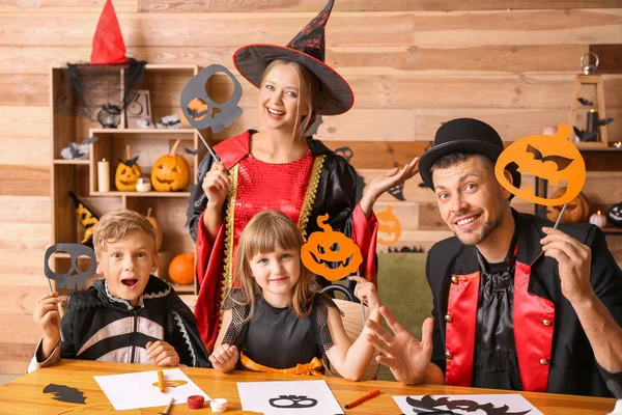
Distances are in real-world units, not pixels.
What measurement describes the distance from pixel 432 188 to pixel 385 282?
5.88 feet

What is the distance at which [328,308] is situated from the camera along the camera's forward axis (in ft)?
6.36

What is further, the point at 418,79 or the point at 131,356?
the point at 418,79

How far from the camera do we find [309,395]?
1.53 metres

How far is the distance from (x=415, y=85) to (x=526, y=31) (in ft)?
2.36

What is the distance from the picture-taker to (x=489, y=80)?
4.06 m

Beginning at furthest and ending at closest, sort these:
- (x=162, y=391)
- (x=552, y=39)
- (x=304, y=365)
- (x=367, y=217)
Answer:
1. (x=552, y=39)
2. (x=367, y=217)
3. (x=304, y=365)
4. (x=162, y=391)

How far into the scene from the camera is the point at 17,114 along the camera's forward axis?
436cm

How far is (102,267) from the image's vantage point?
81.8 inches

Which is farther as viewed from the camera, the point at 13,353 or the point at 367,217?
the point at 13,353

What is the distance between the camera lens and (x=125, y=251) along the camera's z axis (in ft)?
6.65

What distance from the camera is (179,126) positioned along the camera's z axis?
13.4 ft

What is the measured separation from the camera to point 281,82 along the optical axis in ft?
7.49

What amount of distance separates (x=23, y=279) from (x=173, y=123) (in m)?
1.45

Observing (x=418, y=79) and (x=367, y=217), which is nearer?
(x=367, y=217)

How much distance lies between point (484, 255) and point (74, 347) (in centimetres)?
121

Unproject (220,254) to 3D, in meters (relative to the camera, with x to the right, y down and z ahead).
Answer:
(-0.32, 0.17, 2.40)

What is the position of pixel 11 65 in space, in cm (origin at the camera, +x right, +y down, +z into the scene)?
(-192, -91, 434)

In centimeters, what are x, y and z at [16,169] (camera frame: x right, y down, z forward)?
(-191, -25, 438)

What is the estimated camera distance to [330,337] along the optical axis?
6.20ft

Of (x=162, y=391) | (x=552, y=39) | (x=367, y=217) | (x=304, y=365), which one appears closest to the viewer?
(x=162, y=391)

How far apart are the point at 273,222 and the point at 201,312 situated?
60cm

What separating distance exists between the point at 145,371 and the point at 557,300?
3.53ft
